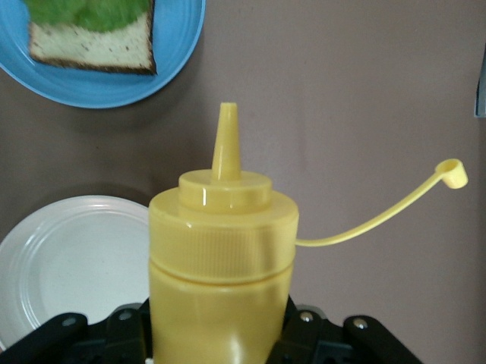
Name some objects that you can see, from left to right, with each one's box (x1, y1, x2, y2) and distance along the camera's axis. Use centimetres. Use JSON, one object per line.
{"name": "blue plate", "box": [0, 0, 206, 108], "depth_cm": 27.2}
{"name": "white plate", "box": [0, 196, 149, 349], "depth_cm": 29.2}
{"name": "bread slice", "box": [29, 0, 156, 74], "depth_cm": 26.5}

